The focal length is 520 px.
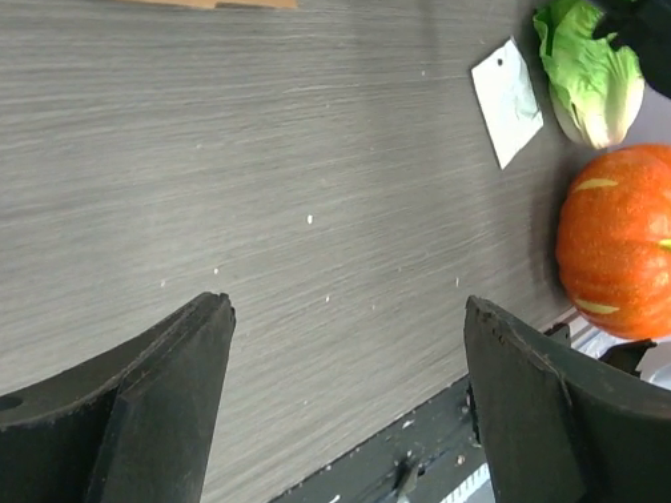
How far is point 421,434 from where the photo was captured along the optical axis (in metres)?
0.478

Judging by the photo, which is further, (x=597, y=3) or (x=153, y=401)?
(x=597, y=3)

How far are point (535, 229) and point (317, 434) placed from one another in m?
0.346

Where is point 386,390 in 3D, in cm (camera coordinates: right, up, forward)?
(4.4, -11.8, 44.5)

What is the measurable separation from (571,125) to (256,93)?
0.397m

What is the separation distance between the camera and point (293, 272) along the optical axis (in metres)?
0.373

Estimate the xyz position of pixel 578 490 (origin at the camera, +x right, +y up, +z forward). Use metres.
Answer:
(0.035, -0.034, 0.073)

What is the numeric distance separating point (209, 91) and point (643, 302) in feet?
1.588

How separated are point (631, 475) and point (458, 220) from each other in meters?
0.444

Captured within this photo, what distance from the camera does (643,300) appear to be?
53.7 centimetres

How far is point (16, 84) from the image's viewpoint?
0.847ft

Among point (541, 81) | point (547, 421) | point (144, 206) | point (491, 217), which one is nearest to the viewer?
point (547, 421)

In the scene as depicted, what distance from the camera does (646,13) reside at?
29.1cm

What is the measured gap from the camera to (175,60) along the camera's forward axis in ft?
1.008

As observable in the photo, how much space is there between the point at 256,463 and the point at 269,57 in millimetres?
277

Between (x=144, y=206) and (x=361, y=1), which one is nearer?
(x=144, y=206)

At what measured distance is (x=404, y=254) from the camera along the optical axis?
44.6 cm

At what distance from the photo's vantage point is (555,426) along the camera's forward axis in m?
0.082

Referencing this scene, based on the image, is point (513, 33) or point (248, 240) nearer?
point (248, 240)

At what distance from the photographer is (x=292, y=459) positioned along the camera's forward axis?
0.386 metres

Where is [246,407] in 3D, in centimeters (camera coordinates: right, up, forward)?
(-6.0, -10.6, 35.7)

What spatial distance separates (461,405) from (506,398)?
0.435 metres

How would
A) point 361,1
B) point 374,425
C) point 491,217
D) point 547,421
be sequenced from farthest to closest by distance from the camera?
point 491,217
point 374,425
point 361,1
point 547,421
